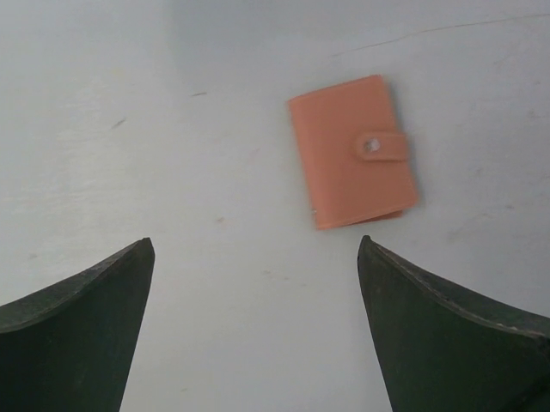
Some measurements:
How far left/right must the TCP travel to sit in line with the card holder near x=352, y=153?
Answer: Right by 7.3 cm
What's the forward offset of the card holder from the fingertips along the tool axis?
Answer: About 12.6 cm
